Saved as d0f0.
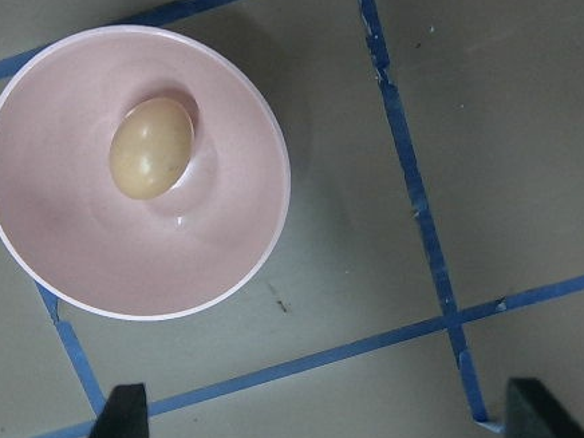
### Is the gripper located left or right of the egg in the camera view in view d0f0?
right

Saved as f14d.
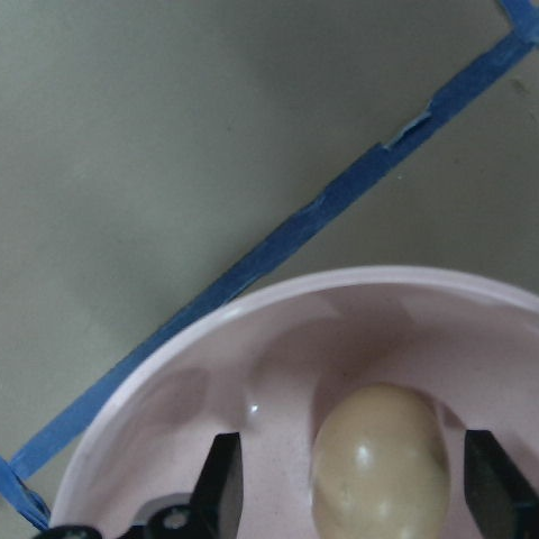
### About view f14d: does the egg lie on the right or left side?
right

